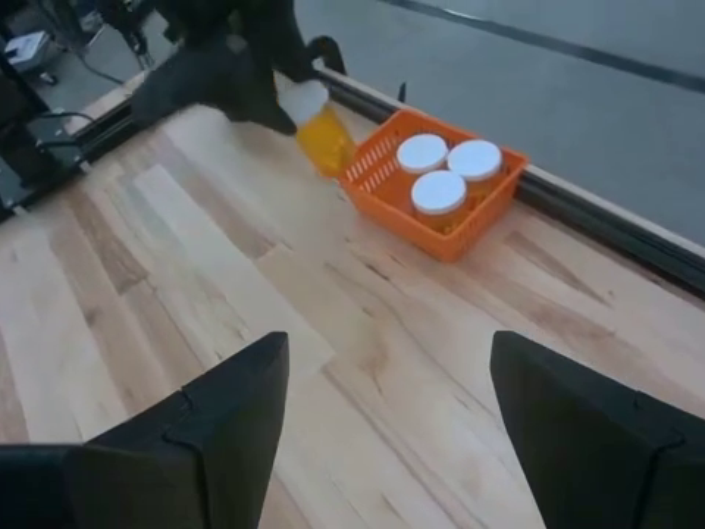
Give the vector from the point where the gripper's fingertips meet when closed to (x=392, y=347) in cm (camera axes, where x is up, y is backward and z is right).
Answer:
(-5.0, -29.0, 2.5)

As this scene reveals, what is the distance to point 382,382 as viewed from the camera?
0.382 meters

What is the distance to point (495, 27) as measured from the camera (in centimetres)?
217.1

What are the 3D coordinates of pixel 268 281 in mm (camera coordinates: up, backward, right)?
(-17, -476, -84)

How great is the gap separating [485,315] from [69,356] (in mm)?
412

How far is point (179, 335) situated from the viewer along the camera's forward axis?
0.462 m

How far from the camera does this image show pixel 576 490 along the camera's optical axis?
74mm

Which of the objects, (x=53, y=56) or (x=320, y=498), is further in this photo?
(x=53, y=56)

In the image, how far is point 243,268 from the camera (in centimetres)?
49.5

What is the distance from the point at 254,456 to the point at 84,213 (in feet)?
2.137

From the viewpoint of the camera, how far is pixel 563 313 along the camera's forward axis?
0.378 metres

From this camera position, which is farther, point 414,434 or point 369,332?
point 369,332

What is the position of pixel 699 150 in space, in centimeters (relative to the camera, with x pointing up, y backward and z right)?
(35.1, -147.8, 107.0)

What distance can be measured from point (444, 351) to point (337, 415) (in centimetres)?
9.9

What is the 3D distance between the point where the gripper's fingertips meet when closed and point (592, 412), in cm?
4.8

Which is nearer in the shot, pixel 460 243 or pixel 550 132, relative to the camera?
pixel 460 243

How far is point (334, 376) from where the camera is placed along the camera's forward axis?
1.298 ft

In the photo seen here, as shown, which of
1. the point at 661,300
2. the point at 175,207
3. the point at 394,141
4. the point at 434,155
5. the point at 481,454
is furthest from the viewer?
the point at 175,207

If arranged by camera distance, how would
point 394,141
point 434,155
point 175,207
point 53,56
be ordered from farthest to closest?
point 53,56
point 175,207
point 394,141
point 434,155

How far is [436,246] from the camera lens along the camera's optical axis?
0.409 meters

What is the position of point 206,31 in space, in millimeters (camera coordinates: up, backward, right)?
(146, -297, -92)

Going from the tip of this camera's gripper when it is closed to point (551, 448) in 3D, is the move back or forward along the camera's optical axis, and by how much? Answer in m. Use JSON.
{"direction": "back", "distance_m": 0.029}

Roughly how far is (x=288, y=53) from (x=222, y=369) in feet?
1.060

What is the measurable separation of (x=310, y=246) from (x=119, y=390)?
227mm

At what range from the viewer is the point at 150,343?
0.466 m

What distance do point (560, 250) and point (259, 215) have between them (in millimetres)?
313

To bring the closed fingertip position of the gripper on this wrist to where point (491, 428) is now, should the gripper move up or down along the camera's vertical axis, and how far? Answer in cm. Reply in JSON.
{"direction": "down", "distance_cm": 9.8}
